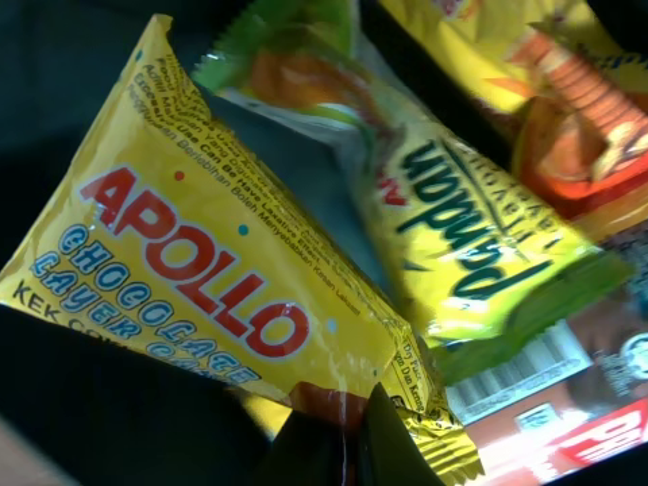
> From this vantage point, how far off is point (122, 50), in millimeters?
~147mm.
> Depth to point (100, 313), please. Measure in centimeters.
~7.4cm.
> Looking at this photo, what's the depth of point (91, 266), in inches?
~2.8in.
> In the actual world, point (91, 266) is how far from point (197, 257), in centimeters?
~1.7cm.
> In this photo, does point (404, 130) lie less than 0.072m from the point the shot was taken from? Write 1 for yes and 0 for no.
0
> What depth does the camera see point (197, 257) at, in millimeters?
~75mm.
